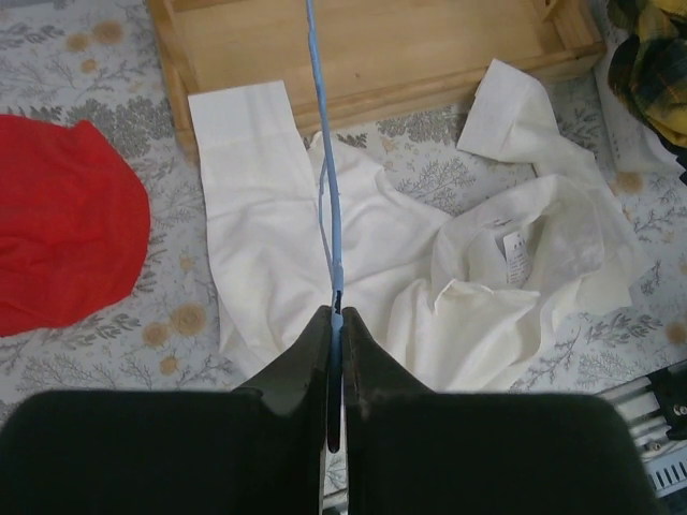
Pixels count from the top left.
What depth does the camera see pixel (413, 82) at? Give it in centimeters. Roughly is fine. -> Its depth is about 52 centimeters.
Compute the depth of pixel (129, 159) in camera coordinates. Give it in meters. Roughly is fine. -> The camera is 0.52 meters from pixel (129, 159).
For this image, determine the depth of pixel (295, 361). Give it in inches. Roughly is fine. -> About 4 inches from the camera.
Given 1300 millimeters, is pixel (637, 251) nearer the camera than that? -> yes
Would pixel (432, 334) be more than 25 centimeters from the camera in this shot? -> yes
